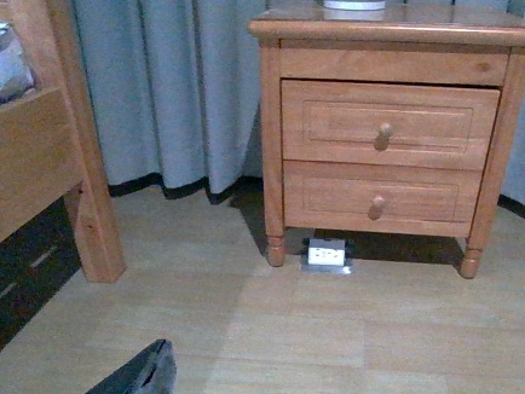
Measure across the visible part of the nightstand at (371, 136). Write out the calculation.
True size ≈ 42.9 cm
Endpoints: (262, 129), (510, 145)
Size in the image = √((510 − 262)² + (145 − 129)²) = 249 px
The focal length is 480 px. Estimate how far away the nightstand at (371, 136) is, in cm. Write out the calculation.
Distance from the camera = focal length × true size ÷ size in the image = 480 × 42.9 ÷ 249 = 82.7 cm
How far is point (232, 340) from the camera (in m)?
0.86
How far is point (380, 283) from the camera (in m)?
1.01
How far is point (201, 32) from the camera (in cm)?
100.1
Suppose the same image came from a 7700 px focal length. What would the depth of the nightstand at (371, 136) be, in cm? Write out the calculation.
Distance from the camera = focal length × true size ÷ size in the image = 7700 × 42.9 ÷ 249 = 1326.6 cm
